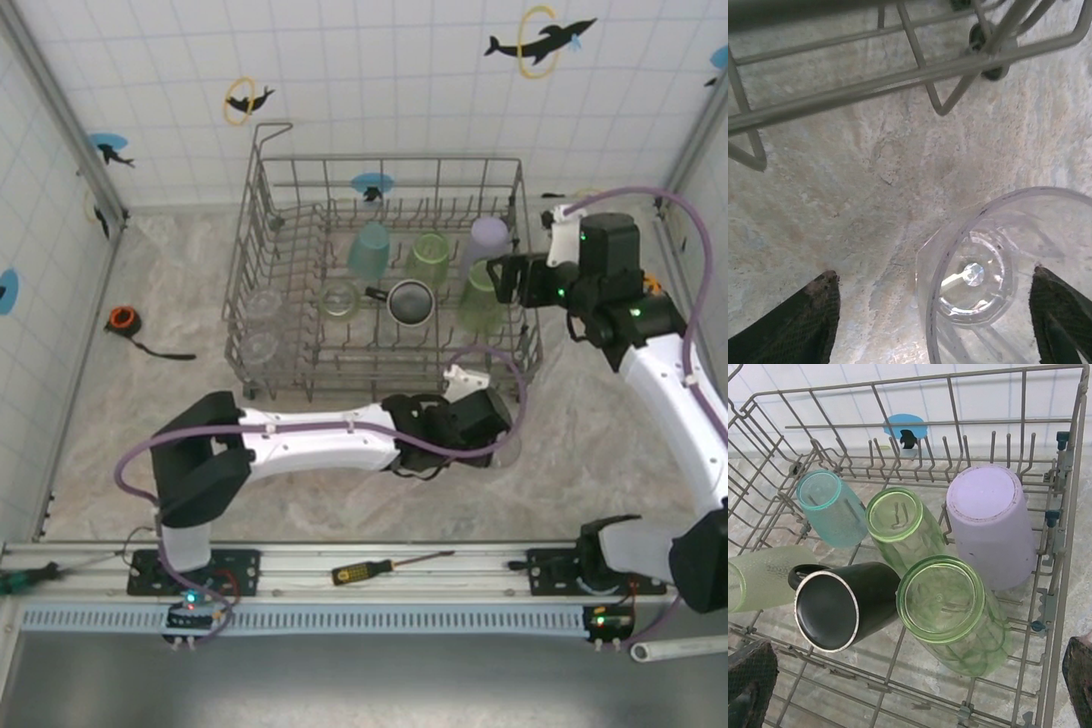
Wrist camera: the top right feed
The estimated depth of the surface at column 939, row 321 from the camera is 17.0 centimetres.
The real-world distance between the surface at column 1036, row 140 and the surface at column 837, row 340 is approximately 17.3 centimetres.
The distance from the camera to the surface at column 970, row 41 is 18.7 centimetres.
From the lens, the surface at column 1036, row 140 is about 19.7 centimetres away.
